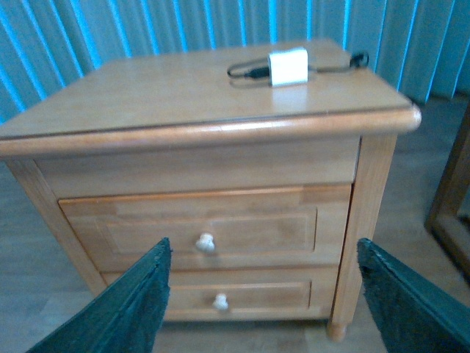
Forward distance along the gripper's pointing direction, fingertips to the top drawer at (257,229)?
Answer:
22.9 centimeters
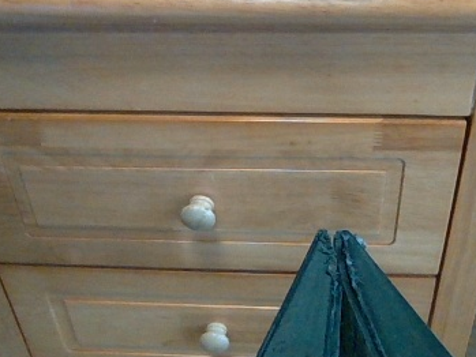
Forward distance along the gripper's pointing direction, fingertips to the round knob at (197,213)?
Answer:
22.9 centimeters
